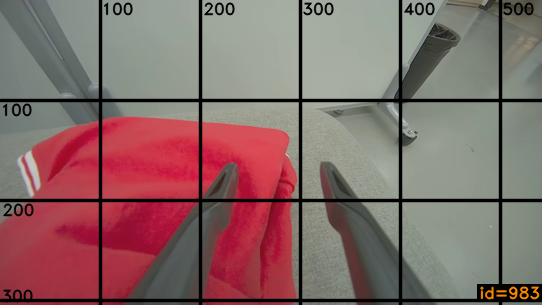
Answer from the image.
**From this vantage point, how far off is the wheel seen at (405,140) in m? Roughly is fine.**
0.83 metres

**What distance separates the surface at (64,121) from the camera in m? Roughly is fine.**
0.49 metres

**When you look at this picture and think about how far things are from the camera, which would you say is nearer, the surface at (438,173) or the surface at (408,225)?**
The surface at (408,225)

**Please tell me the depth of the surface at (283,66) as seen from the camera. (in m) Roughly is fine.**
0.57 metres

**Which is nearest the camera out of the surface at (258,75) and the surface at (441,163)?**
The surface at (258,75)

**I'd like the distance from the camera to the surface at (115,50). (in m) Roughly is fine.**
0.43 metres

